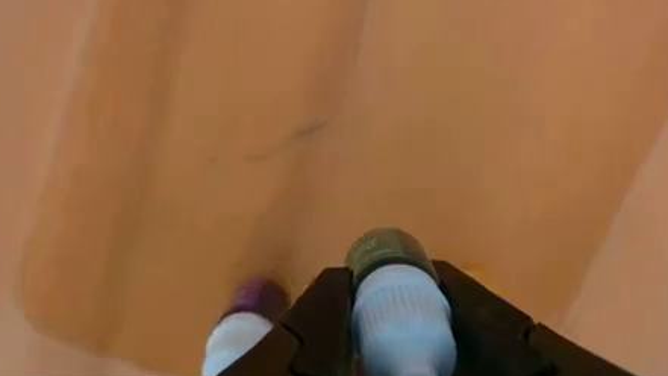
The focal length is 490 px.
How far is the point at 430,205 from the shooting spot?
0.468ft

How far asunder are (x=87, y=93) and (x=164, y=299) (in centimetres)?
6.4

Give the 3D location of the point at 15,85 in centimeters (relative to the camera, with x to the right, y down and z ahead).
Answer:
(-8.9, -2.9, 13.8)

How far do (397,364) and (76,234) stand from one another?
114 mm

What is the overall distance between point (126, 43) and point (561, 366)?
13.0 centimetres

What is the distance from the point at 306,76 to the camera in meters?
0.137

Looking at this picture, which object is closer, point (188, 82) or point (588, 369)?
point (588, 369)

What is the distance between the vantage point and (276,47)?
5.34 inches

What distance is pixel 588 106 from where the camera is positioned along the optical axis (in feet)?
0.450

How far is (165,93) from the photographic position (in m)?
0.138

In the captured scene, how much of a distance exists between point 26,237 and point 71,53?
56mm

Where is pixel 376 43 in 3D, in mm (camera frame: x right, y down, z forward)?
(12, -40, 135)

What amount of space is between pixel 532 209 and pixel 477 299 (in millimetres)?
69

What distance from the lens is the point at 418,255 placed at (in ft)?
0.325

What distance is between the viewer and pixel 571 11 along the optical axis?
5.23 inches

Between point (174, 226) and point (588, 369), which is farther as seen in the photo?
point (174, 226)

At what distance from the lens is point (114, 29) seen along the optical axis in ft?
0.444

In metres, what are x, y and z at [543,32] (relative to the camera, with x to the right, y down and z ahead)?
(0.057, -0.043, 0.134)

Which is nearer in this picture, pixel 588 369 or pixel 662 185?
pixel 588 369

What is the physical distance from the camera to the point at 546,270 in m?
0.146

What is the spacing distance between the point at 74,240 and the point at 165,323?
0.037 meters
